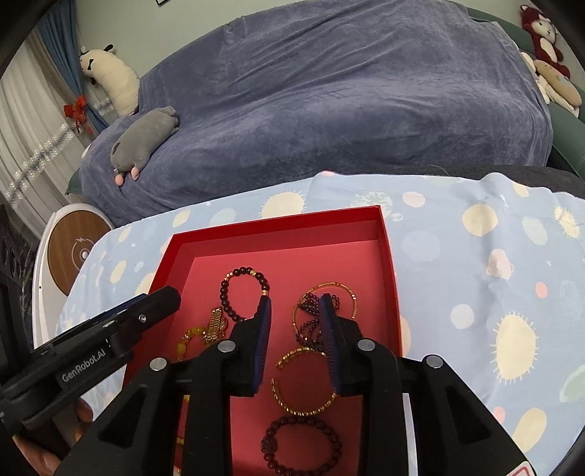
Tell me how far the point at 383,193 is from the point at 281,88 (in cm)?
85.3

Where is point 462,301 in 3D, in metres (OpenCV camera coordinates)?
(0.153, 0.055, 0.158)

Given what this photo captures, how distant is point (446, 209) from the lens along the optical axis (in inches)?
8.85

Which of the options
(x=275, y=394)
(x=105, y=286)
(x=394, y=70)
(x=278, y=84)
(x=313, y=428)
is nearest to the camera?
(x=313, y=428)

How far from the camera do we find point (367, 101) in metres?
0.599

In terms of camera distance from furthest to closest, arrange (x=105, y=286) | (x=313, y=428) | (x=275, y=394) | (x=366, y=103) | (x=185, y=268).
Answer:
(x=366, y=103) → (x=105, y=286) → (x=185, y=268) → (x=275, y=394) → (x=313, y=428)

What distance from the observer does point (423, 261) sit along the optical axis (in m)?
0.197

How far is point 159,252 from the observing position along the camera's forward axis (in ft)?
1.096

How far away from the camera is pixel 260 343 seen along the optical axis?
0.280ft

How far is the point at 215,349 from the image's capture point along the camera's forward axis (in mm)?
74

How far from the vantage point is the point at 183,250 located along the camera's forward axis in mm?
272

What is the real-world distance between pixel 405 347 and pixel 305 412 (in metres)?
0.096

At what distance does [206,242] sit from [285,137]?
1.723 feet

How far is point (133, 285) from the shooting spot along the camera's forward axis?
304 mm

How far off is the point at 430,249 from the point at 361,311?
98 mm

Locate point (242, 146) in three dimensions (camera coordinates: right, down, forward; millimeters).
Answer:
(-165, -302, 703)

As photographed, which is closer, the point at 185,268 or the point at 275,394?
the point at 275,394

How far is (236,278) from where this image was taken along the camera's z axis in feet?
0.813

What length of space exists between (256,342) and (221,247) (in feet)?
0.650

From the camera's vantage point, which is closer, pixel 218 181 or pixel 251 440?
pixel 251 440

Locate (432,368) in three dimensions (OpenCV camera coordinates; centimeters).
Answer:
(5.0, 4.5, 5.9)

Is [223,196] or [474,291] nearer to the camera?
[474,291]

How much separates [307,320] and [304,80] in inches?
38.43
